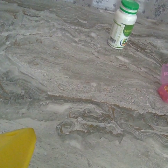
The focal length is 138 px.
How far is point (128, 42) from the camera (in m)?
0.390
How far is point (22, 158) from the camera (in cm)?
8.0
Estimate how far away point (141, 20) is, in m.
0.502
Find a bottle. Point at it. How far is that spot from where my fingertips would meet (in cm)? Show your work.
Where the fingertips would meet: at (103, 135), depth ≈ 9.3 cm
Bottle: at (123, 24), depth ≈ 30.6 cm
Forward = object depth - fingertip depth = 30.6 - 9.3 = 21.3 cm
Right of the fingertips ≈ 4.6 cm
Down from the fingertips ≈ -16.7 cm
Total distance = √(forward² + right² + down²) = √(21.3² + 4.6² + (-16.7)²) = 27.5 cm
